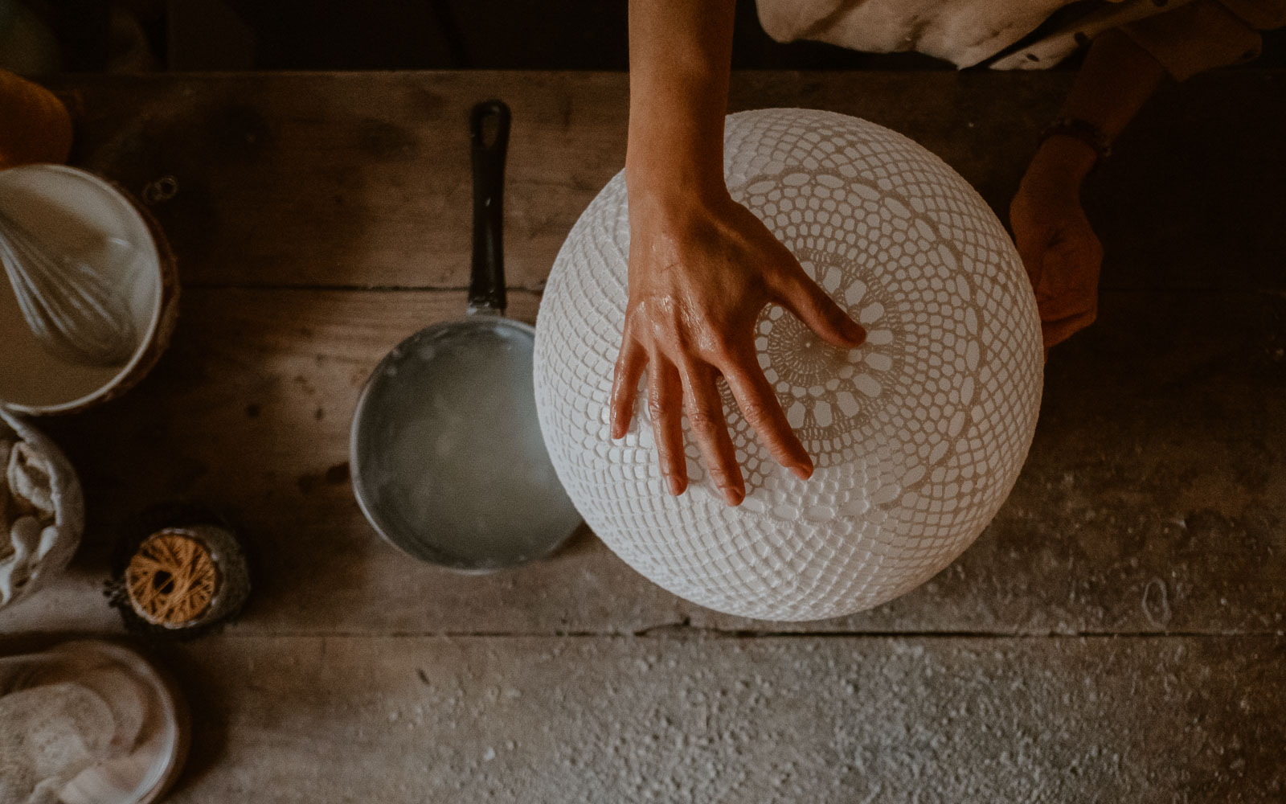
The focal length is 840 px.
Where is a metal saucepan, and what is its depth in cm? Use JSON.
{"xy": [462, 417], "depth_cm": 63.0}
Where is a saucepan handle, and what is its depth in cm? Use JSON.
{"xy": [489, 206], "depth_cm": 60.3}
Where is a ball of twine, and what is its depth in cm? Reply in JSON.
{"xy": [178, 572], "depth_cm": 57.5}
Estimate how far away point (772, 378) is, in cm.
34.0
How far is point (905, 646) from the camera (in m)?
0.62
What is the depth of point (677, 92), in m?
0.35
